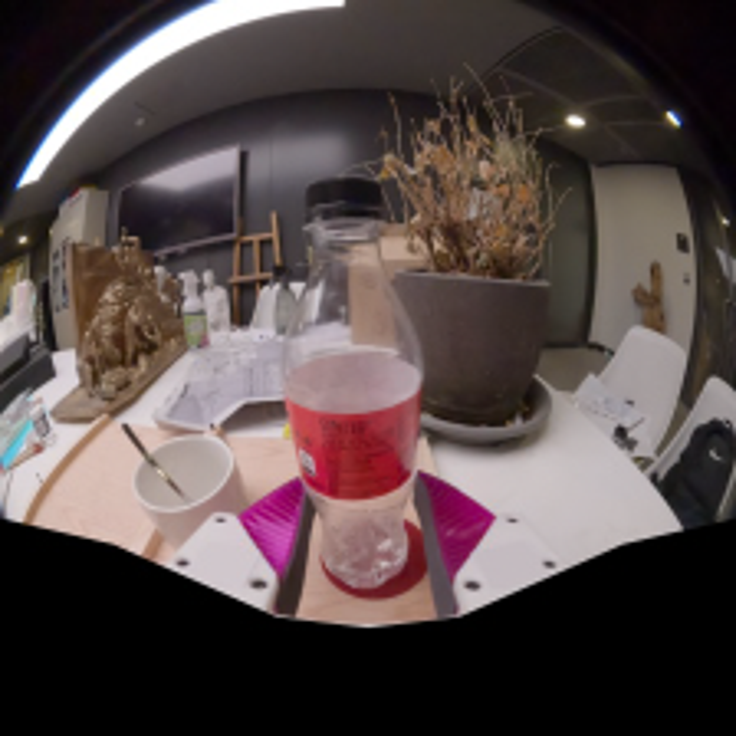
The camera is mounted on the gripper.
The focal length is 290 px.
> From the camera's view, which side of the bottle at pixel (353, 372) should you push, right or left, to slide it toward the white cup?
right
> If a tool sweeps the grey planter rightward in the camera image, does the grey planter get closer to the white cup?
no
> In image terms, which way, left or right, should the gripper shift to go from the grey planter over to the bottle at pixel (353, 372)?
left
